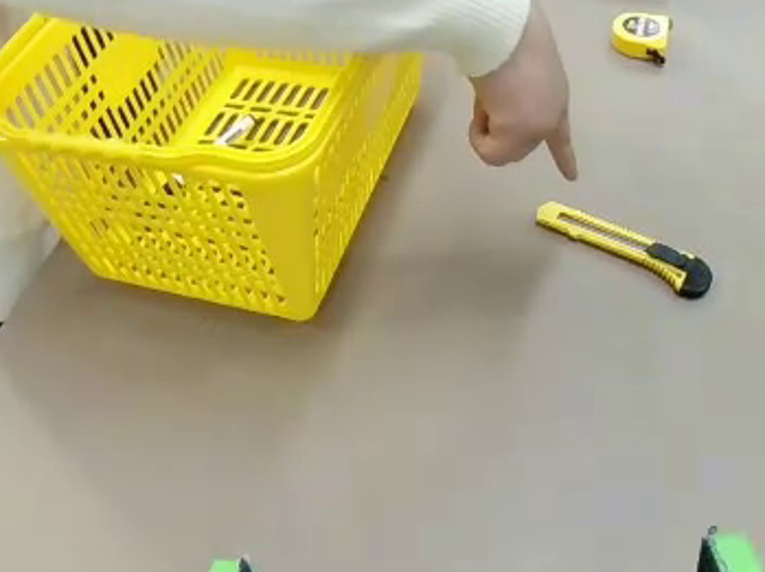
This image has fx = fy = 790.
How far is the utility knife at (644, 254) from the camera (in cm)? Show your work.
Actual size ≈ 14.3 cm
Edge pixels: (545, 205), (709, 287)
Size in the image = sqrt((709 - 545)^2 + (287 - 205)^2) = 183 px
Depth = focal length * actual size / size in the image = 790 * 14.3 / 183 = 61.7 cm
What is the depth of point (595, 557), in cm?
45.6
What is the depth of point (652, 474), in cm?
48.9
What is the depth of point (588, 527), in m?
0.468
